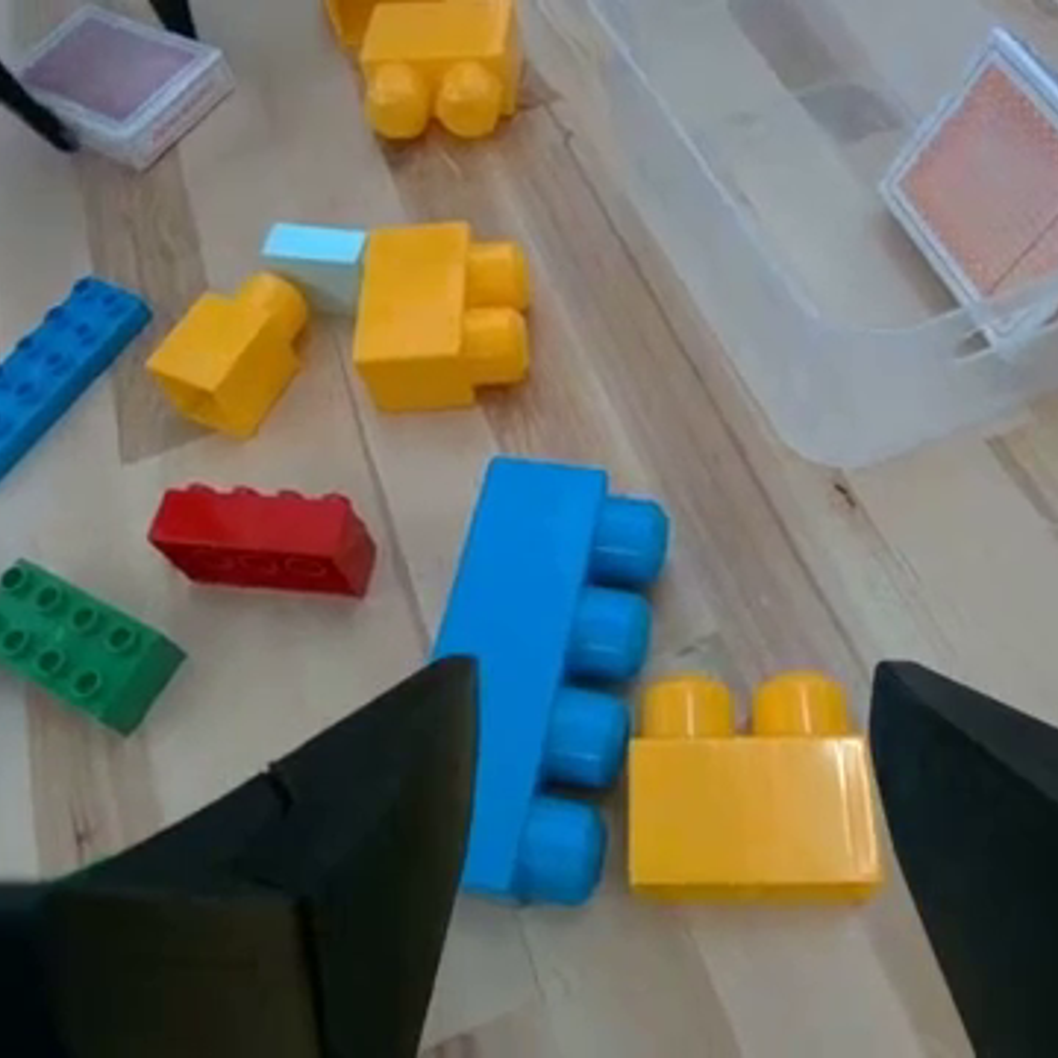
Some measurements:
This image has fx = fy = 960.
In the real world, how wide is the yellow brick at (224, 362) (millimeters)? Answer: 42mm.
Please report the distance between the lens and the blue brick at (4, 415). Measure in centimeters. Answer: 35.4cm.
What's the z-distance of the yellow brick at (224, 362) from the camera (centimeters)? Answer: 33.5cm.
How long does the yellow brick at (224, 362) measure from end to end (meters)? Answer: 0.061m.
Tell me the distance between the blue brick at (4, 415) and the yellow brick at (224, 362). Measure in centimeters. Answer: 9.3cm.
